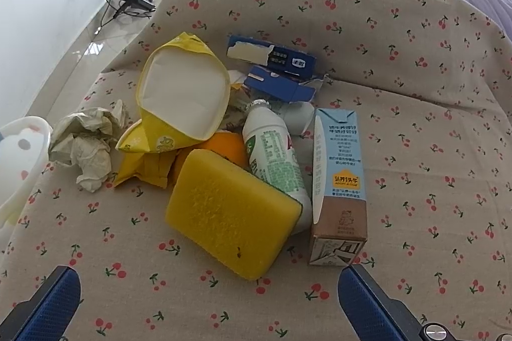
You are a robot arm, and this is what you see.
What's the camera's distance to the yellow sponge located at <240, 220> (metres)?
0.194 m
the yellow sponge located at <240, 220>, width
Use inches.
2.4 in
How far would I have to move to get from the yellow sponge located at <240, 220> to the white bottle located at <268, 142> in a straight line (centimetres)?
7.3 cm
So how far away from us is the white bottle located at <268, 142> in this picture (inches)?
9.3 in
